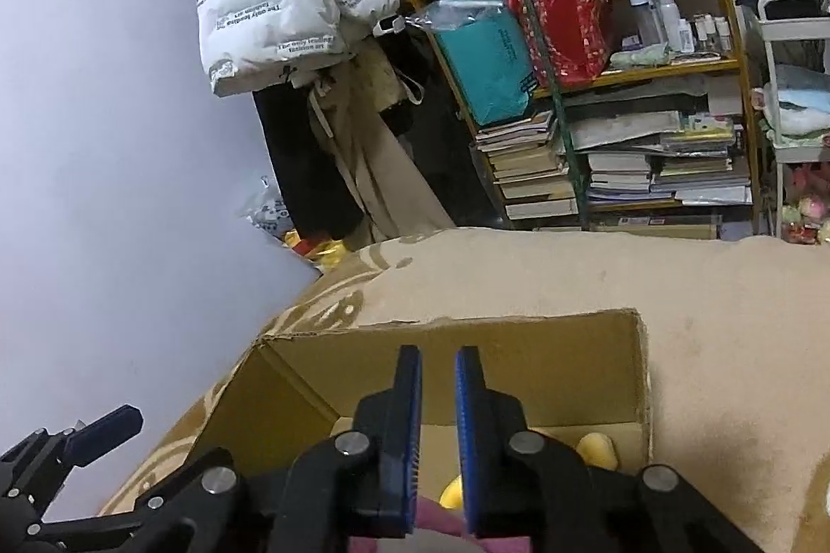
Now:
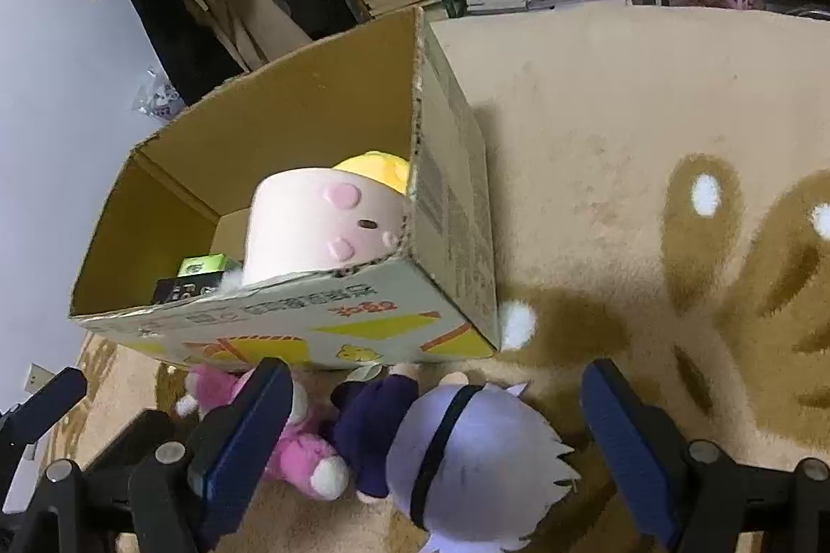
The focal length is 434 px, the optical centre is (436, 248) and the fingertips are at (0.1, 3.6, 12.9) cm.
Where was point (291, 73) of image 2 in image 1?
[470, 337]
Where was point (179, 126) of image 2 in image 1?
[319, 339]
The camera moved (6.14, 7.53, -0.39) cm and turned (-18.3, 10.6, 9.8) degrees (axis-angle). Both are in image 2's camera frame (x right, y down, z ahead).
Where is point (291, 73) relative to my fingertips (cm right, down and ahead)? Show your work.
Same point in image 1: (470, 337)
Lens distortion: too large to triangulate
Depth by eye ≈ 22.6 cm
Right of the camera ≈ -8.4 cm
Down from the camera ≈ -10.1 cm
Offset = (right, down, depth) - fingertips = (-8.4, -10.1, 22.6) - (0.1, 3.6, 12.9) = (-8.5, -13.7, 9.7) cm
Is that point where the fingertips would close? no
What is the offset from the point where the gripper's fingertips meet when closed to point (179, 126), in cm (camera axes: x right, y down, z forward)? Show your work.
Same point in image 1: (319, 339)
Lens distortion: too large to triangulate
Depth by eye ≈ 25.3 cm
Right of the camera ≈ -17.8 cm
Down from the camera ≈ -8.4 cm
Offset = (right, down, depth) - fingertips = (-17.8, -8.4, 25.3) - (0.1, 3.6, 12.9) = (-17.9, -12.0, 12.4) cm
Is that point where the fingertips would close? no
